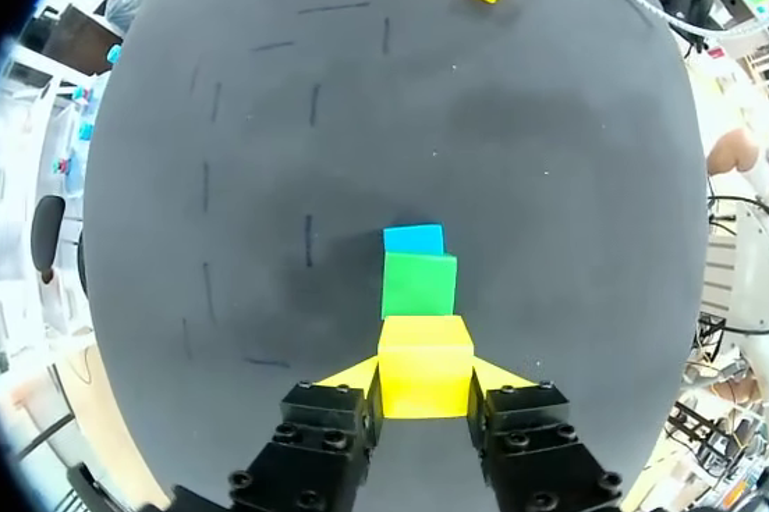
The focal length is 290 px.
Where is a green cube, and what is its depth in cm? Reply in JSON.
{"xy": [418, 281], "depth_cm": 12.2}
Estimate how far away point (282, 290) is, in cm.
17.5
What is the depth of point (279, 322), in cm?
17.6
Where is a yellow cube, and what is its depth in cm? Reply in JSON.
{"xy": [425, 351], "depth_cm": 9.4}
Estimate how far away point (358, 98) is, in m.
0.171
